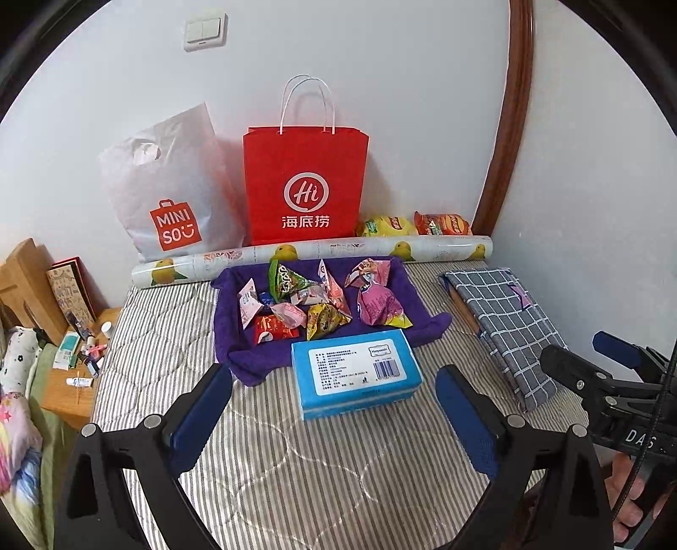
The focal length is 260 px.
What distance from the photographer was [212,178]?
1.268 ft

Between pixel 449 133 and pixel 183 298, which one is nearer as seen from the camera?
pixel 183 298

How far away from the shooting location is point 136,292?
0.44m

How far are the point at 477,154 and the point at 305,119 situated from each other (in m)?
0.50

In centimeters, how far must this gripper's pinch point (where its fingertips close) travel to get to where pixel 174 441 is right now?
8.7

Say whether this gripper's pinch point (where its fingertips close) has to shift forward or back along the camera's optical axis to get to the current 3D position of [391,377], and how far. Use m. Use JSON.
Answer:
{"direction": "forward", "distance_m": 0.172}

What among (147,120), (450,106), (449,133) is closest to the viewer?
(147,120)

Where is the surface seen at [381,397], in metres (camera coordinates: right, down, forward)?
(0.060, 0.131, 0.307)

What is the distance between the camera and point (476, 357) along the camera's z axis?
0.40m

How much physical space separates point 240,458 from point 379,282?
36.5cm

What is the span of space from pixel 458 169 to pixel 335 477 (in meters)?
0.77

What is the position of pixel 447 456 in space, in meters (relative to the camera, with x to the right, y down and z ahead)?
(0.153, 0.218, 0.276)

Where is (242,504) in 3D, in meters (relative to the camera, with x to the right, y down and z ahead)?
(-0.106, 0.243, 0.213)

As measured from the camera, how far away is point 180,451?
0.198ft

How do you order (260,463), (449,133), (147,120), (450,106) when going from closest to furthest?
(260,463) → (147,120) → (450,106) → (449,133)

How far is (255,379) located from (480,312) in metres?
0.40

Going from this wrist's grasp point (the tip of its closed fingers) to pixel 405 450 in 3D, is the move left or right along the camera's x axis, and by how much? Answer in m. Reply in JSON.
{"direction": "right", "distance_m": 0.092}

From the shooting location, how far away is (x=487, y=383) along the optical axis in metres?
0.36

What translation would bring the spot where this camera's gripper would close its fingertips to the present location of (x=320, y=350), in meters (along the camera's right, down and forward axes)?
(-0.016, 0.036, 0.193)

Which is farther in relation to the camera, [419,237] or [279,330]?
[419,237]

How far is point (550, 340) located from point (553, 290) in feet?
0.67

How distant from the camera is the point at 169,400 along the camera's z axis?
295 mm

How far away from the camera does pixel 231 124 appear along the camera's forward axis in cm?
42.6

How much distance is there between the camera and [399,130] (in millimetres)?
520

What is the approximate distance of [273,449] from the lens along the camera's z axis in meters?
0.27

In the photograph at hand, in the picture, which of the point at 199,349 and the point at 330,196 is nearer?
the point at 199,349

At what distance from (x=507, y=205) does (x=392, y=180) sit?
385mm
